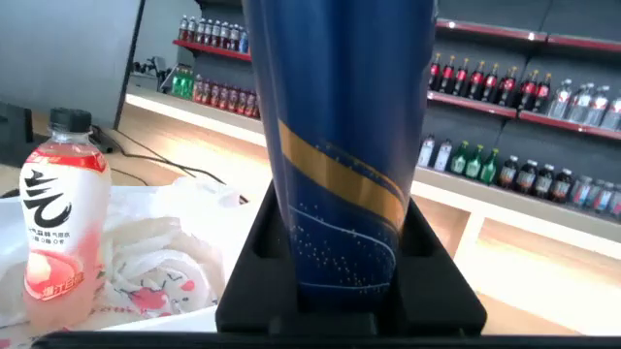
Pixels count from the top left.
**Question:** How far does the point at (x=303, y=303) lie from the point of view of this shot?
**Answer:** approx. 0.072 metres

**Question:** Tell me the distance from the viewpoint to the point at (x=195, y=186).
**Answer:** approx. 0.332 metres

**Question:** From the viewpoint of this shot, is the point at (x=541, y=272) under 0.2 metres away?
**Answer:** no

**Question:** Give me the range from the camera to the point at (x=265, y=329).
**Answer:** approx. 0.064 metres

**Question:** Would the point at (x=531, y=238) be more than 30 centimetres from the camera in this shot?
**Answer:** yes

